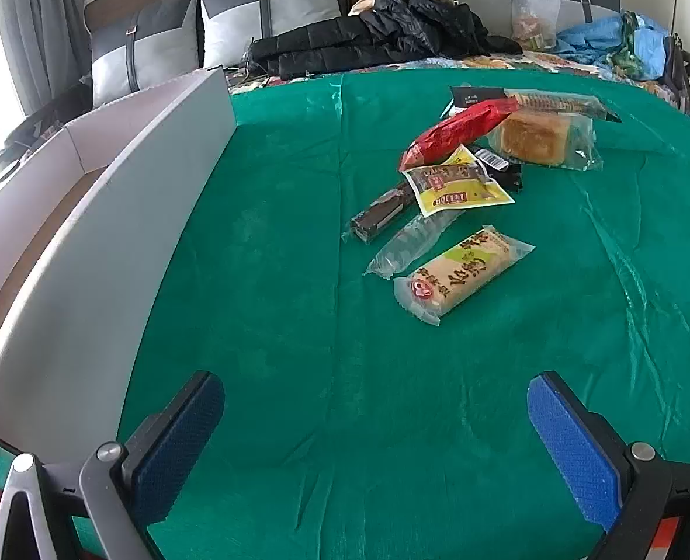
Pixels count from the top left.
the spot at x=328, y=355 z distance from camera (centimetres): 21
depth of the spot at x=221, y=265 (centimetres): 28
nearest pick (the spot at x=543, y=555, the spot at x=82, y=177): spot at x=543, y=555
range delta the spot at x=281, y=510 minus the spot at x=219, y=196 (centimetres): -20
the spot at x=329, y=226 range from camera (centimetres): 29
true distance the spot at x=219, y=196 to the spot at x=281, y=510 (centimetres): 30
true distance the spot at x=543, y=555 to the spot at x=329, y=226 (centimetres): 27
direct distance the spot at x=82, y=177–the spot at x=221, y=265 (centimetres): 44
